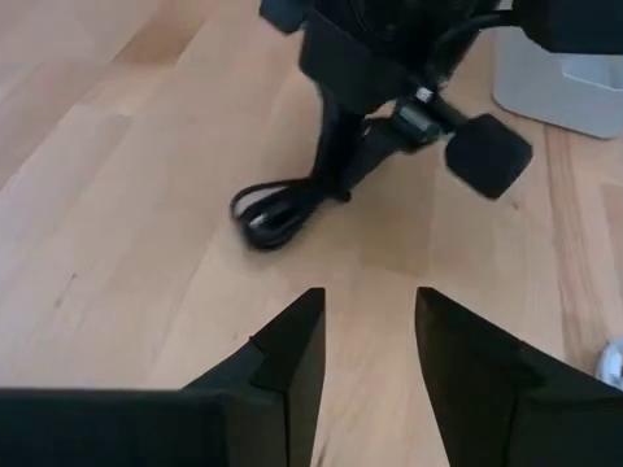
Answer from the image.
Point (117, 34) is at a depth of 38.1 centimeters.
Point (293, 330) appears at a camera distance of 8.0 centimeters.
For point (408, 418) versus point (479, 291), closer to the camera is point (408, 418).
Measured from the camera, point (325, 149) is 28.6 centimeters away.
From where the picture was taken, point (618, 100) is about 33.7 centimeters away.
